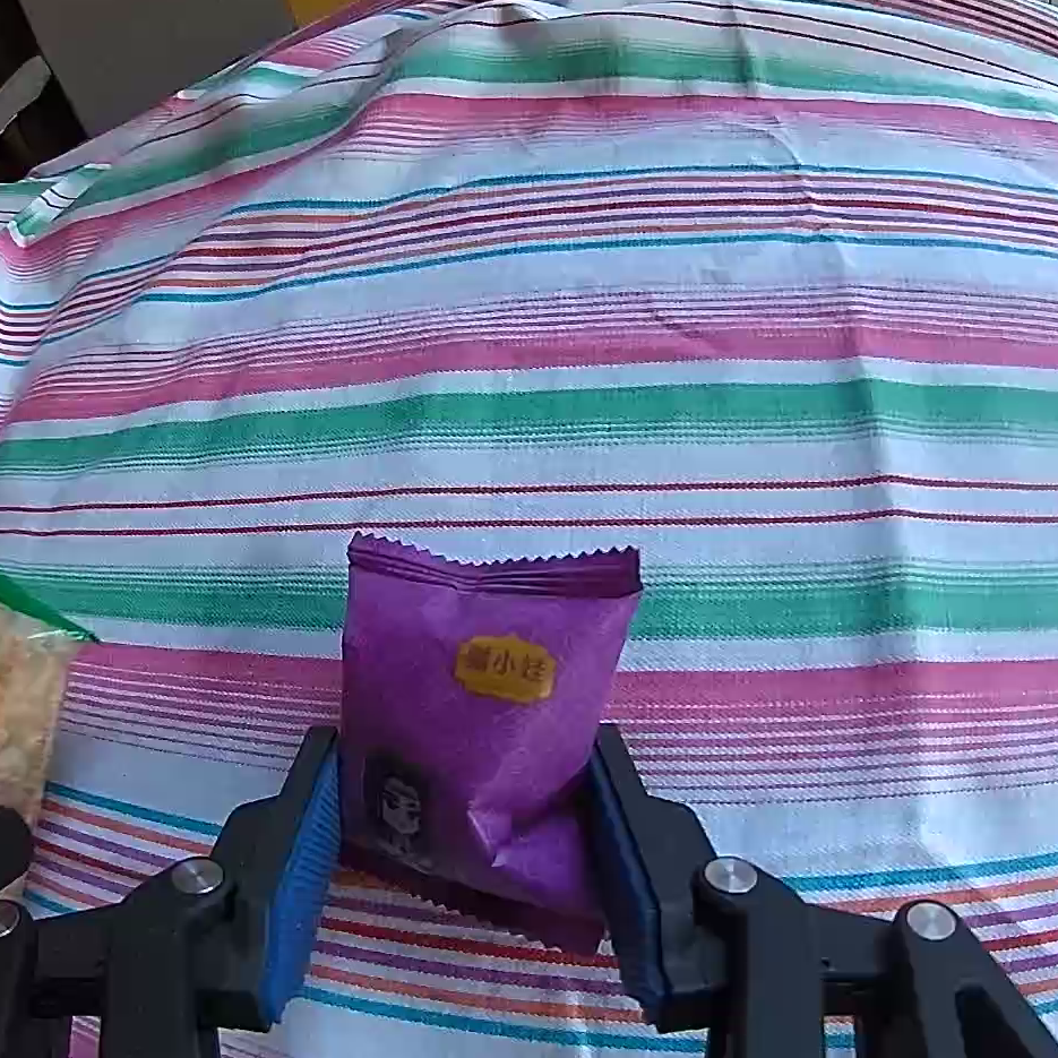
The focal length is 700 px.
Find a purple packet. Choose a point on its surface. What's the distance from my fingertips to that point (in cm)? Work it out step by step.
Where the fingertips would meet: pixel (466, 748), depth ≈ 12.9 cm
Purple packet: pixel (478, 673), depth ≈ 9.8 cm
Ahead = object depth - fingertip depth = 9.8 - 12.9 = -3.1 cm
Right of the fingertips ≈ 0.1 cm
Down from the fingertips ≈ -2.0 cm
Straight-line distance = √(ahead² + right² + down²) = √((-3.1)² + 0.1² + (-2.0)²) = 3.7 cm
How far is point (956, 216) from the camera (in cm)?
14.1
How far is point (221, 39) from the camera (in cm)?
62.9
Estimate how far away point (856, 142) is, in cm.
15.9
